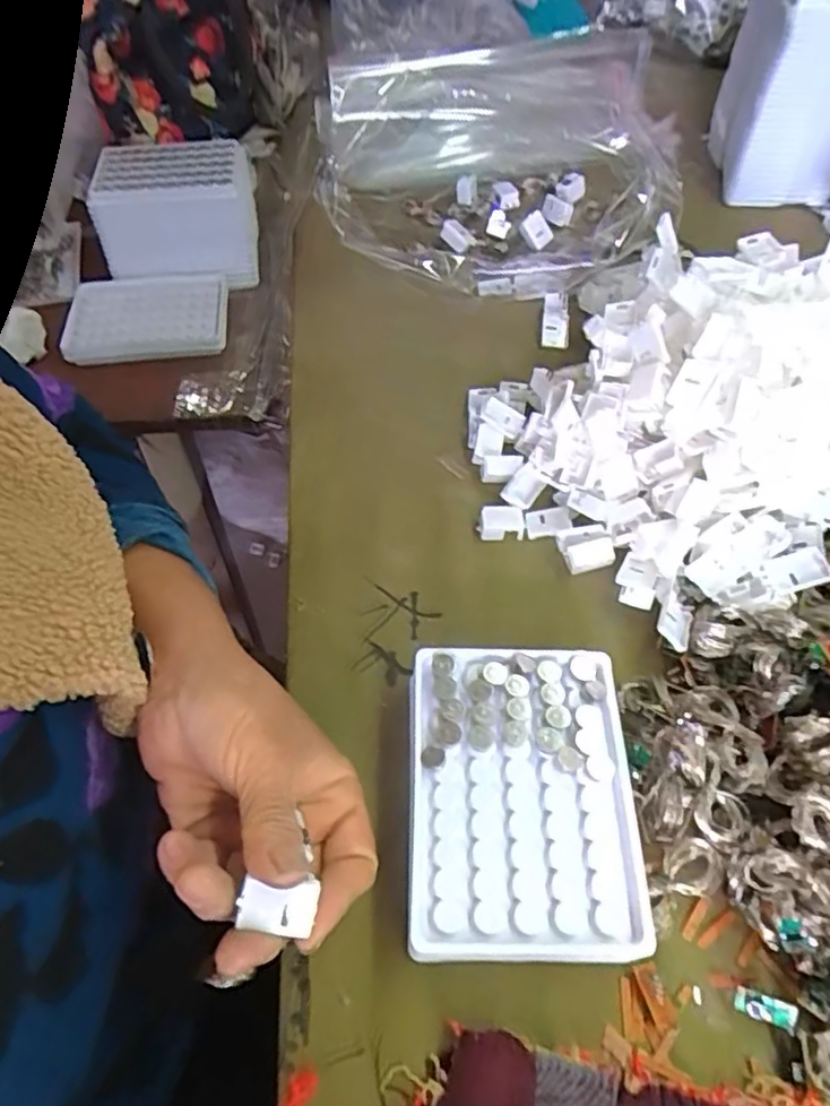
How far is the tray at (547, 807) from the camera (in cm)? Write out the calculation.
Endpoints: (531, 650), (531, 962)
True span: about 14.0 cm
Apparent span = 962 - 650 = 312 px
Focal length: about 700 px
Depth = focal length * true span / apparent span = 700 * 14.0 / 312 = 31.4 cm
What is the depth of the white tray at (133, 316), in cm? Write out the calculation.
Endpoints: (64, 326), (227, 314)
True span: about 14.0 cm
Apparent span = sqrt((227 - 64)^2 + (326 - 314)^2) = 163 px
Depth = focal length * true span / apparent span = 700 * 14.0 / 163 = 60.1 cm
